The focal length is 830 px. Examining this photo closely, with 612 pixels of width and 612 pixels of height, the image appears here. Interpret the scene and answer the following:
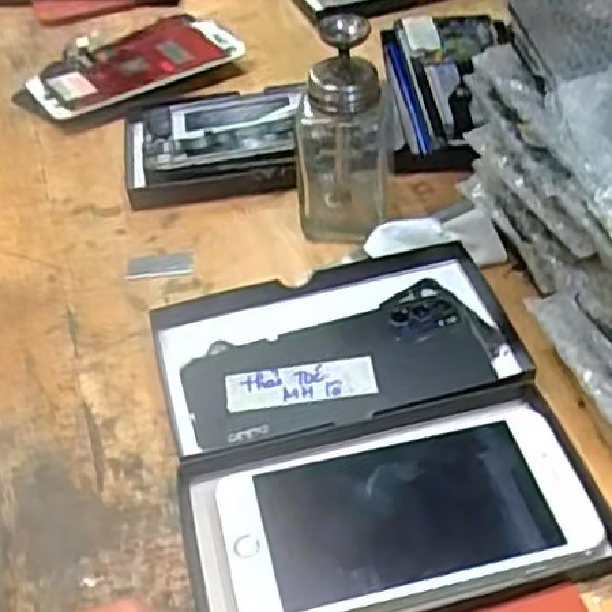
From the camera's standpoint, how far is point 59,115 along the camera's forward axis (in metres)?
0.61

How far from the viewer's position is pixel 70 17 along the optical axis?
28.85 inches

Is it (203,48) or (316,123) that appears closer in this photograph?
(316,123)

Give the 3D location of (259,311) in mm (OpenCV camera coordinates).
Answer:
(-25, 3, 456)

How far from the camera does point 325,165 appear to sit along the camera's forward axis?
1.767 feet

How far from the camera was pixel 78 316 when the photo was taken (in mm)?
471

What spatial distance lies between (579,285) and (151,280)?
0.24m

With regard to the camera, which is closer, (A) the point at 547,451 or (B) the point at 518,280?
(A) the point at 547,451

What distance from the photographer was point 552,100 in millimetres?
341

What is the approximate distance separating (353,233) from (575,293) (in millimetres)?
164

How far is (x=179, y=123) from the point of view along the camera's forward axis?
570mm

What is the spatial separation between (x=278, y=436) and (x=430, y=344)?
98 mm

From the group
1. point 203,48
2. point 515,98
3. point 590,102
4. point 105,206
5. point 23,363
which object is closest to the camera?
point 590,102

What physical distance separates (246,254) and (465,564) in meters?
0.24

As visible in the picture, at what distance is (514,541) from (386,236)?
195 mm

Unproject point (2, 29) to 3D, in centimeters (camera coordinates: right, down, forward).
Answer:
(-25.5, -23.2, 72.2)

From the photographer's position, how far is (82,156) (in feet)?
1.91

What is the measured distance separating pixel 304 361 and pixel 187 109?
235 millimetres

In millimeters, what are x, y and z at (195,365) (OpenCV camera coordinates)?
(-58, 32, 438)

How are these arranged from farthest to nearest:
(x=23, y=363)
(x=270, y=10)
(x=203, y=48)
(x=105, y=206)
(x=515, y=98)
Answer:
1. (x=270, y=10)
2. (x=203, y=48)
3. (x=105, y=206)
4. (x=23, y=363)
5. (x=515, y=98)

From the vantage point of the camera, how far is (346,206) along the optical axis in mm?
508

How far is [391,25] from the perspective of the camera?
2.121 ft

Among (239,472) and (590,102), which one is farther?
(239,472)
